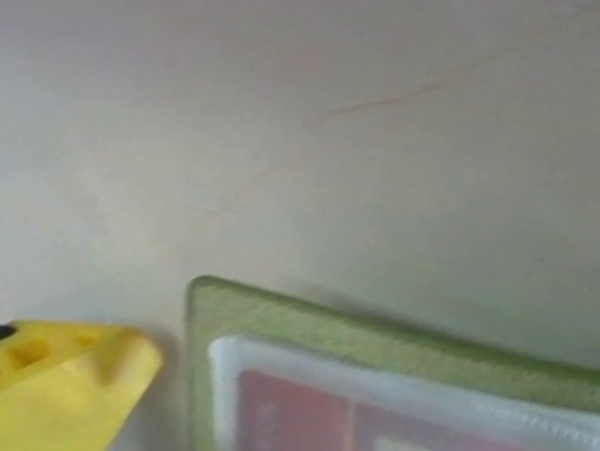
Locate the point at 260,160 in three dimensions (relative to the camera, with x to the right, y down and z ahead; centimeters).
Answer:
(-0.8, -1.3, 15.3)

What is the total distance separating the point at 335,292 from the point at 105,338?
7.2cm

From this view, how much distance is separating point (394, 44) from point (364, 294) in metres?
0.047

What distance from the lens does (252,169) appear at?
6.13 inches

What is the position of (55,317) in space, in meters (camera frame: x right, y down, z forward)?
(-0.087, 0.033, 0.263)

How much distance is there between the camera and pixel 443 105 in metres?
0.117

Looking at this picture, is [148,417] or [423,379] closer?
[423,379]

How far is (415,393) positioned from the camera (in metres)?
0.130

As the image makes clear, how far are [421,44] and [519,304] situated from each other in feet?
0.141

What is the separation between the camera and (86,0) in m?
0.185

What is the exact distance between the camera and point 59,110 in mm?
213

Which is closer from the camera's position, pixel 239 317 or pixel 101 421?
pixel 239 317

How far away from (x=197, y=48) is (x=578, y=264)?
0.296ft

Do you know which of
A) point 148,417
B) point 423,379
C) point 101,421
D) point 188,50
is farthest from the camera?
point 148,417

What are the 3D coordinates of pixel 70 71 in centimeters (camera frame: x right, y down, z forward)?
(-6.2, -4.2, 20.1)

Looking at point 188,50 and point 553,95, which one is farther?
point 188,50

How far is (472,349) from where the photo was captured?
0.124m

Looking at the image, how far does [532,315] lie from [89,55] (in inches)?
5.16

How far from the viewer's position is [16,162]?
0.813 feet

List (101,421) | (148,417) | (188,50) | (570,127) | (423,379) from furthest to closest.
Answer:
(148,417) → (101,421) → (188,50) → (423,379) → (570,127)

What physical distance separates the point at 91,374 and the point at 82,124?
0.225 feet

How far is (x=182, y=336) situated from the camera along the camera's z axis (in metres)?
0.198

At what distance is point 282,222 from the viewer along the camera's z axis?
153 mm
